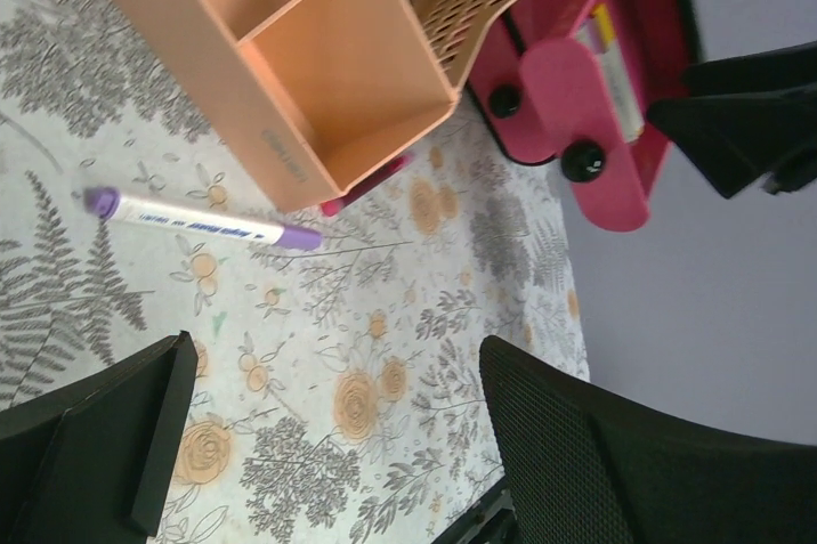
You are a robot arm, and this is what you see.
Query: Estimate the straight-line distance from the gripper tips to the marker at <115, 205>. Tell me briefly.
Result: Around 10.4 cm, I'd say.
